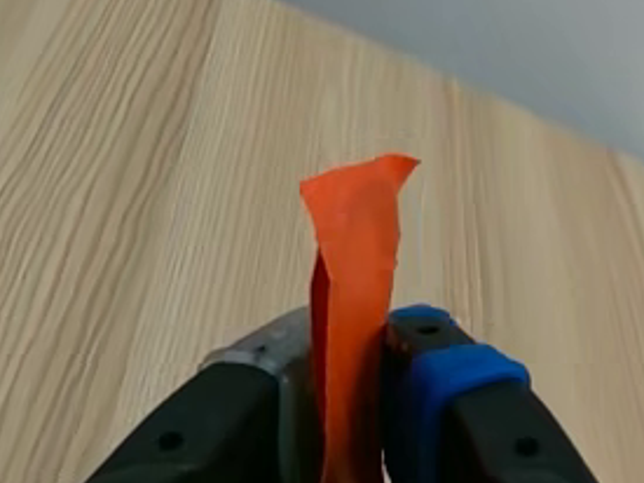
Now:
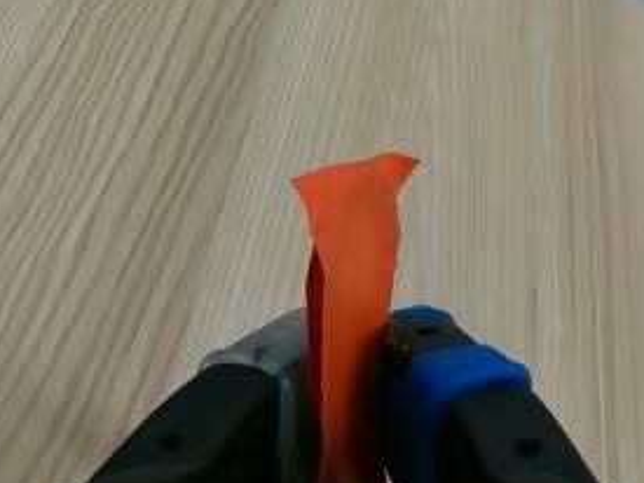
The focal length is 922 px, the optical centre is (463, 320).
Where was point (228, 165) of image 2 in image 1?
[130, 330]
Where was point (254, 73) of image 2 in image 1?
[151, 243]
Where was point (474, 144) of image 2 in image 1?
hidden
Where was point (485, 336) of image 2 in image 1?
hidden
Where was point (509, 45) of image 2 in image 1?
hidden
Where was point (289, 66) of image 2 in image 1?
[183, 231]
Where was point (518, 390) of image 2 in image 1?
on the gripper
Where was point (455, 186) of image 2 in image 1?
hidden
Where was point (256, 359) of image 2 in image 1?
on the gripper
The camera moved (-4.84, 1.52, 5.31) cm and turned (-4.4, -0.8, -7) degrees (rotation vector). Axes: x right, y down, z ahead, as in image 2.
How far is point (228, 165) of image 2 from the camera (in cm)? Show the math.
Same point in image 1: (130, 330)
Lens distortion: small
Without the rotation = (130, 330) rotated by (4.4, 0.8, 7) degrees = (149, 220)
Shift in x = 149 - 228 = -79 px
Pixels from centre = 149 - 463 = -314 px
Depth = (focal length * move right - pixels from centre * move ahead) / shift = (922 * (-4.84) - (-314) * 5.31) / (-79) = (-4462.48 - (-1667.34)) / (-79) = -2795.14 / (-79) = 35.4 cm
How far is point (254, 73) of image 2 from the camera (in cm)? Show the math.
Same point in image 1: (151, 243)
Lens distortion: small
Without the rotation = (151, 243) rotated by (4.4, 0.8, 7) degrees = (178, 135)
Shift in x = 178 - 254 = -76 px
Pixels from centre = 178 - 463 = -285 px
Depth = (focal length * move right - pixels from centre * move ahead) / shift = (922 * (-4.84) - (-285) * 5.31) / (-76) = (-4462.48 - (-1513.35)) / (-76) = -2949.13 / (-76) = 38.8 cm
